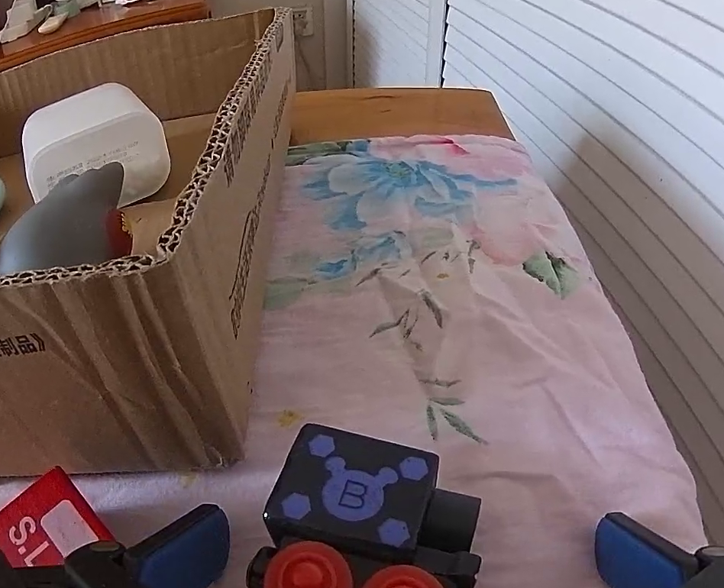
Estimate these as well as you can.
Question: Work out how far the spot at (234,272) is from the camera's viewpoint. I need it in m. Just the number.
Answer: 0.163

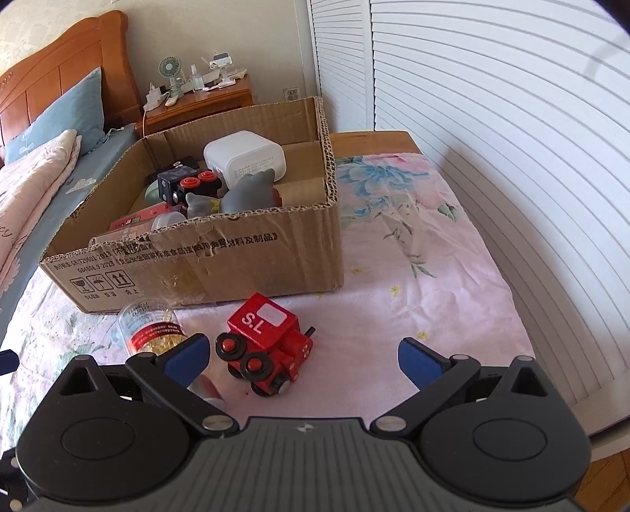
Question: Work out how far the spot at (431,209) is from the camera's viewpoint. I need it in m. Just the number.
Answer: 0.258

